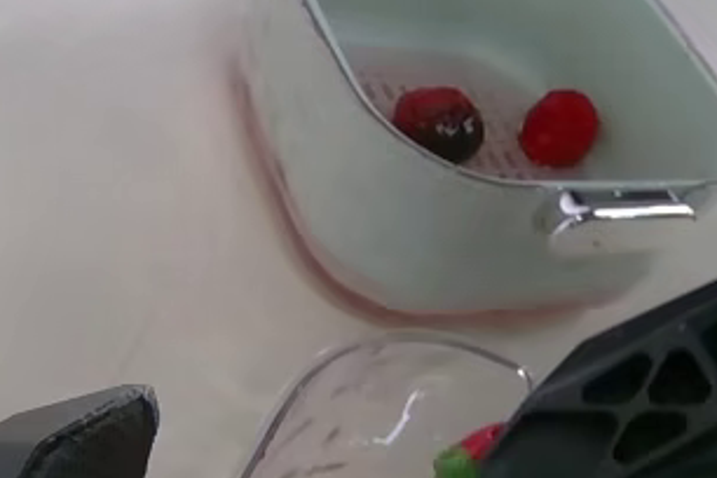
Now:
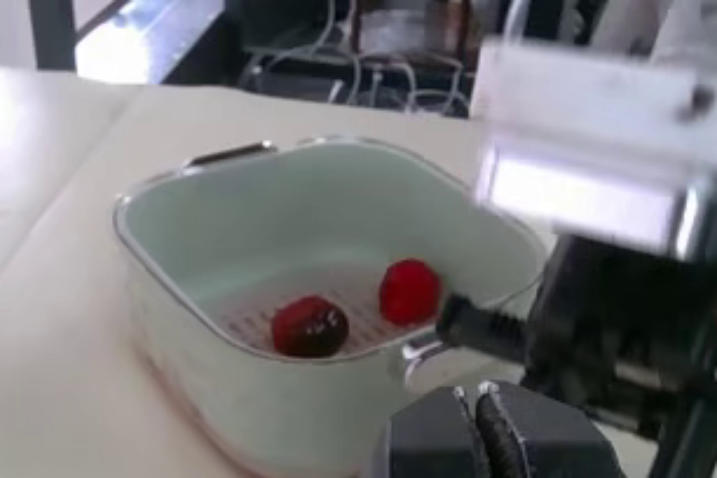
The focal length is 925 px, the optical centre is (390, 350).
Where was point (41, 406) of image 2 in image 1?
[100, 93]
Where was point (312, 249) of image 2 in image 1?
[465, 35]
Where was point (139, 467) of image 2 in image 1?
[192, 210]
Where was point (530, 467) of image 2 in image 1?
on the gripper
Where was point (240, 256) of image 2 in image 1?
[383, 9]
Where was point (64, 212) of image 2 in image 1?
out of view
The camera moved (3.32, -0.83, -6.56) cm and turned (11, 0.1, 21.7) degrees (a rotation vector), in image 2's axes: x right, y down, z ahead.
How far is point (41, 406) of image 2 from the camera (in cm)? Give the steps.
Match in image 1: (100, 93)
Lens distortion: small
Without the rotation = (100, 93) rotated by (-11, -0.1, -21.7) degrees = (65, 394)
Parallax in x = 65 - 41 = 24 px
Pixels from centre = 65 - 390 = -325 px
Depth = (focal length * move right - pixels from centre * move ahead) / parallax = (925 * 3.32 - (-325) * (-6.56)) / 24 = (3071 - 2132) / 24 = 939 / 24 = 39.1 cm
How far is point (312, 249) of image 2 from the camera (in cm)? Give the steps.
Match in image 1: (465, 35)
Lens distortion: small
Without the rotation = (465, 35) rotated by (-11, -0.1, -21.7) degrees = (376, 215)
Parallax in x = 376 - 312 = 64 px
Pixels from centre = 376 - 390 = -14 px
Depth = (focal length * move right - pixels from centre * move ahead) / parallax = (925 * 3.32 - (-14) * (-6.56)) / 64 = (3071 - 91.84) / 64 = 2979.16 / 64 = 46.5 cm
